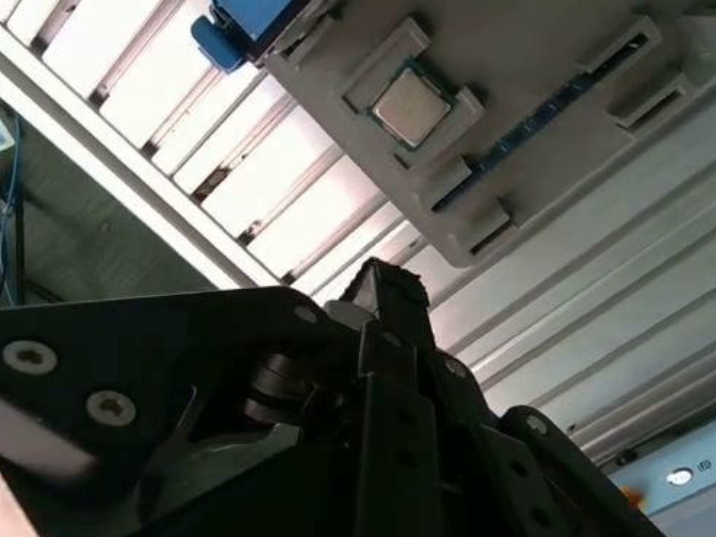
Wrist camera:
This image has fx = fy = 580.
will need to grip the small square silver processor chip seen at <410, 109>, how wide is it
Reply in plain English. It's about 33 mm across.
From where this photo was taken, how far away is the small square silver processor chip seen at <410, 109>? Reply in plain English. Estimated at 316 mm.
